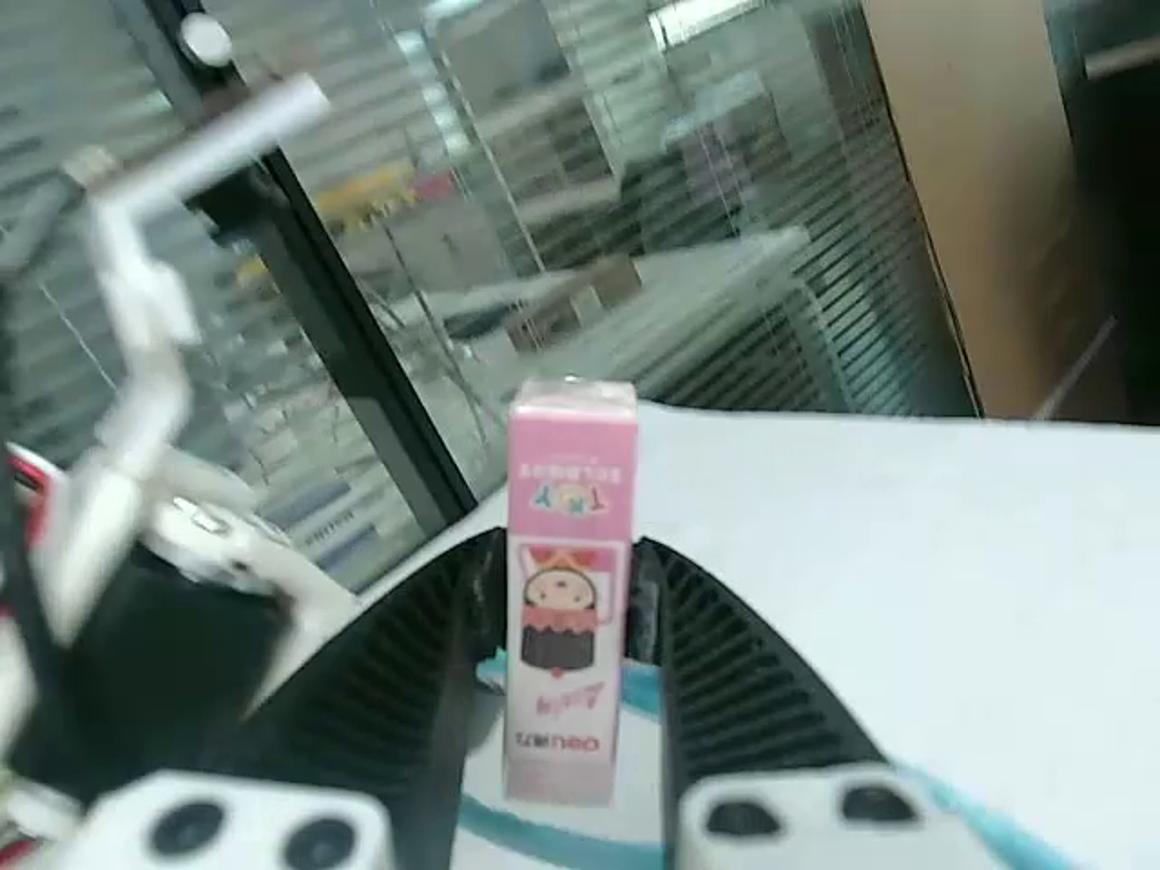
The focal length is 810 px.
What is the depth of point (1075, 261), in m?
1.419
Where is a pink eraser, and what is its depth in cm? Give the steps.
Pixel: (573, 426)
Edges: (509, 590), (626, 592)
Apparent span = sqrt((626 - 509)**2 + (592 - 590)**2) = 117 px
Real span ~ 1.8 cm
Depth = focal length * real span / apparent span = 810 * 1.8 / 117 = 12.5 cm
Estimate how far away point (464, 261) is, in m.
0.770
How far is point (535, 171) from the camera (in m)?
0.813
